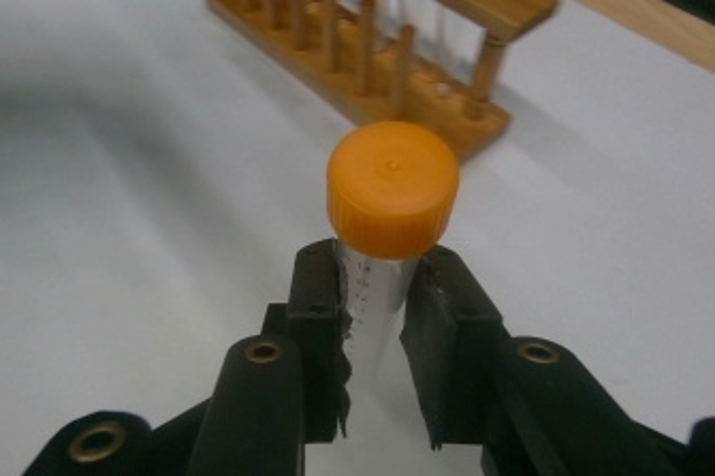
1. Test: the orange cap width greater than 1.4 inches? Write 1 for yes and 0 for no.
0
